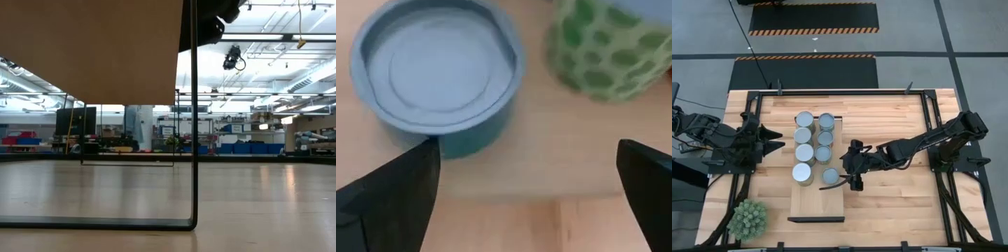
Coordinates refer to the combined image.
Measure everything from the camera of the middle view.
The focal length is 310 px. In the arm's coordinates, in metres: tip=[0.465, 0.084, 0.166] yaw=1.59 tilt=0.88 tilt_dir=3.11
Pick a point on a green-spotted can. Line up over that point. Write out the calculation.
Green-spotted can: pixel (633, 18)
Going straight down, the gripper lands at: (524, 174)
Gap right in the picture ≈ 0.032 m
Gap up in the picture ≈ 0.038 m
Picture right, in the arm's axes = (cos(yaw), sin(yaw)) = (cos(1.59), sin(1.59)) = (-0.019, 1.000)
Picture up, in the arm's axes = (-sin(yaw), cos(yaw)) = (-1.000, -0.019)
Move = gap right × picture right + gap up × picture up = 0.032 × (-0.019, 1.000) + 0.038 × (-1.000, -0.019) = (-0.039, 0.031) m
Goal = tip + move = (0.465, 0.084) + (-0.039, 0.031) = (0.426, 0.115) m
Length of the move = √((-0.039)² + 0.031²) = 0.050 m
Lined up before the move (within 0.02 m)? 0.050 ≥ 0.02, so no
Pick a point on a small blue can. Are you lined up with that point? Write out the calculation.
Small blue can: pixel (435, 71)
Going straight down, the gripper lands at: (524, 174)
Gap right in the picture ≈ -0.036 m
Gap up in the picture ≈ 0.026 m
Picture right, in the arm's axes = (cos(yaw), sin(yaw)) = (cos(1.59), sin(1.59)) = (-0.019, 1.000)
Picture up, in the arm's axes = (-sin(yaw), cos(yaw)) = (-1.000, -0.019)
Move = gap right × picture right + gap up × picture up = -0.036 × (-0.019, 1.000) + 0.026 × (-1.000, -0.019) = (-0.025, -0.036) m
Goal = tip + move = (0.465, 0.084) + (-0.025, -0.036) = (0.440, 0.048) m
Length of the move = √((-0.025)² + (-0.036)²) = 0.044 m
Lined up (within 0.02 m)? 0.044 ≥ 0.02, so no
